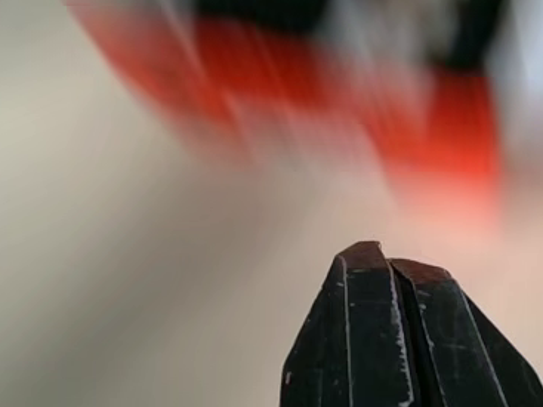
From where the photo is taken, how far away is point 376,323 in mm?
70

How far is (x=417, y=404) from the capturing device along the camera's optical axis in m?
0.059

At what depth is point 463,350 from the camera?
6.6 centimetres

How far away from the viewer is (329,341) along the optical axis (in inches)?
2.73

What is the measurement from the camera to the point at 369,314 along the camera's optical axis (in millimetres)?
71

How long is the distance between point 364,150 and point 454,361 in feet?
0.465

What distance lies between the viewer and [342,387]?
62 millimetres

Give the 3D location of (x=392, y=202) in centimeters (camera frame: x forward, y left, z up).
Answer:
(22.7, -4.8, 0.1)

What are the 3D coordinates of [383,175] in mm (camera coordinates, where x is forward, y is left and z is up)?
(233, -45, 11)

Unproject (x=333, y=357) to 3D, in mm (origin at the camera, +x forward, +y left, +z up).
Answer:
(66, -7, -18)

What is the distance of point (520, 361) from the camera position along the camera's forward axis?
66 mm

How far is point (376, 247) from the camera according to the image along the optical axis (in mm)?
91

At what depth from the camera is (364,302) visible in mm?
74
